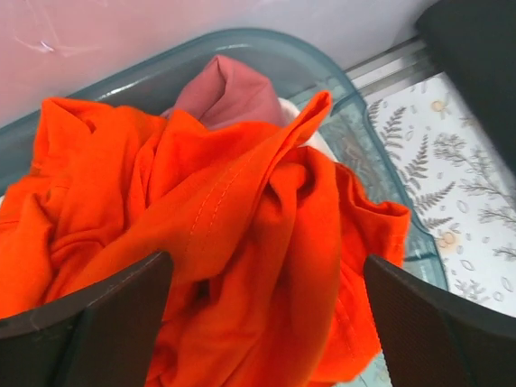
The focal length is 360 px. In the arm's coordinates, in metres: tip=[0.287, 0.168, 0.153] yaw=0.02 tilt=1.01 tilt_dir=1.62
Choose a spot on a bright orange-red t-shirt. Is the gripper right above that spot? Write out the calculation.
Bright orange-red t-shirt: at (239, 244)
Where the gripper would land: (264, 262)
Gap right in the picture: about -0.011 m
Gap up in the picture: about 0.007 m
Picture right, in the arm's axes = (cos(yaw), sin(yaw)) = (cos(0.02), sin(0.02)) = (1.000, 0.020)
Picture up, in the arm's axes = (-sin(yaw), cos(yaw)) = (-0.020, 1.000)
Move = gap right * picture right + gap up * picture up = -0.011 * (1.000, 0.020) + 0.007 * (-0.020, 1.000) = (-0.011, 0.007) m
Goal = tip + move = (0.287, 0.168) + (-0.011, 0.007) = (0.276, 0.175) m
Distance to move = sqrt((-0.011)^2 + 0.007^2) = 0.013 m
Lined up (within 0.02 m)? 0.013 < 0.02, so yes
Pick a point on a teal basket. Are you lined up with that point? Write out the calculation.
Teal basket: at (257, 41)
Where the gripper would land: (264, 262)
Gap right in the picture: about -0.008 m
Gap up in the picture: about 0.138 m
Picture right, in the arm's axes = (cos(yaw), sin(yaw)) = (cos(0.02), sin(0.02)) = (1.000, 0.020)
Picture up, in the arm's axes = (-sin(yaw), cos(yaw)) = (-0.020, 1.000)
Move = gap right * picture right + gap up * picture up = -0.008 * (1.000, 0.020) + 0.138 * (-0.020, 1.000) = (-0.011, 0.138) m
Goal = tip + move = (0.287, 0.168) + (-0.011, 0.138) = (0.276, 0.306) m
Distance to move = sqrt((-0.011)^2 + 0.138^2) = 0.138 m
Lined up (within 0.02 m)? 0.138 >= 0.02, so no
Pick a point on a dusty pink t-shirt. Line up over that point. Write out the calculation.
Dusty pink t-shirt: at (230, 90)
Where the gripper would land: (264, 262)
Gap right in the picture: about -0.025 m
Gap up in the picture: about 0.106 m
Picture right, in the arm's axes = (cos(yaw), sin(yaw)) = (cos(0.02), sin(0.02)) = (1.000, 0.020)
Picture up, in the arm's axes = (-sin(yaw), cos(yaw)) = (-0.020, 1.000)
Move = gap right * picture right + gap up * picture up = -0.025 * (1.000, 0.020) + 0.106 * (-0.020, 1.000) = (-0.027, 0.105) m
Goal = tip + move = (0.287, 0.168) + (-0.027, 0.105) = (0.260, 0.273) m
Distance to move = sqrt((-0.027)^2 + 0.105^2) = 0.108 m
Lined up before the move (within 0.02 m)? 0.108 >= 0.02, so no
